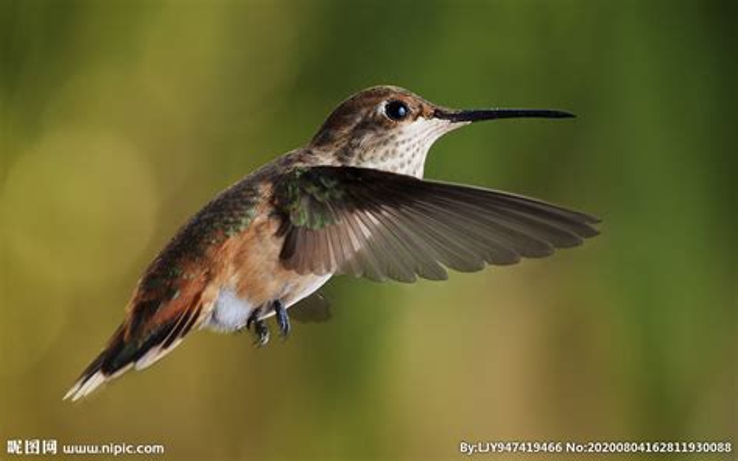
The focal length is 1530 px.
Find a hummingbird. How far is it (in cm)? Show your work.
Location: (330, 231)
Edges: (69, 394), (569, 114)
Apparent span = sqrt((569 - 69)^2 + (394 - 114)^2) = 573 px
True span: about 8.0 cm
Distance from the camera = focal length * true span / apparent span = 1530 * 8.0 / 573 = 21.4 cm
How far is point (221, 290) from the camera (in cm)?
22.0
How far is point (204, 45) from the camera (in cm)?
30.0
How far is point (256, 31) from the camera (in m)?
0.302
